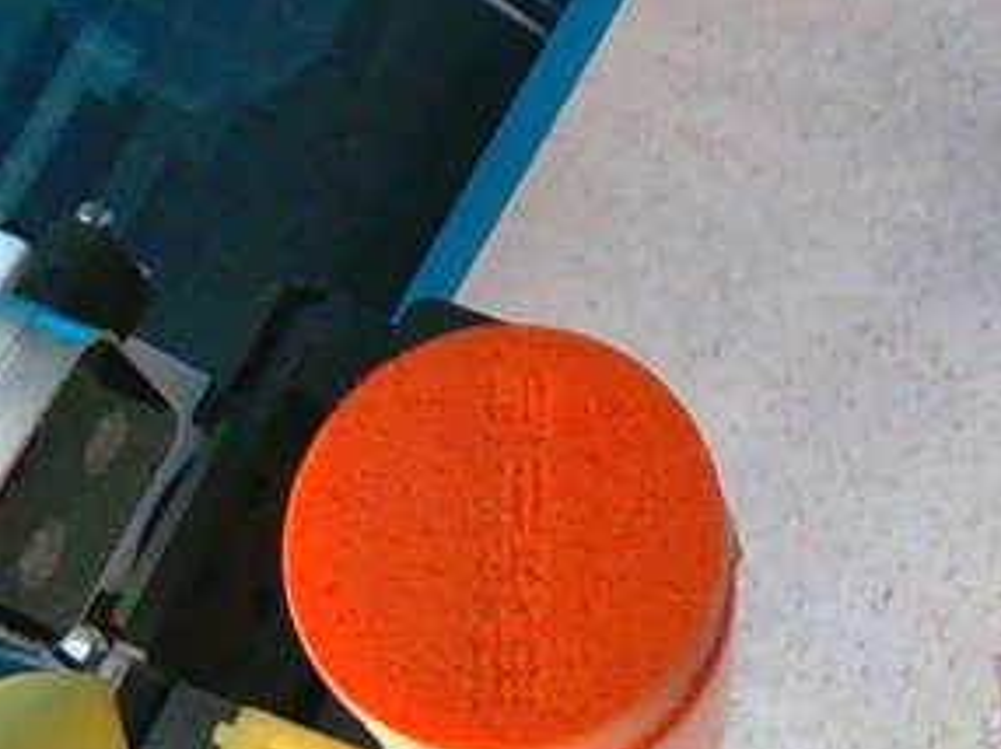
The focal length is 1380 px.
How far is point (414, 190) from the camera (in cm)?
87.3
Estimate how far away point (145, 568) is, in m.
0.235
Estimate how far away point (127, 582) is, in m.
0.234
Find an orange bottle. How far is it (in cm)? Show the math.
Position in the image: (509, 565)
Opposite edges: (286, 564), (733, 597)
Apparent size = sqrt((733 - 286)^2 + (597 - 564)^2) = 448 px
Real size: about 5.0 cm
Depth = focal length * real size / apparent size = 1380 * 5.0 / 448 = 15.4 cm
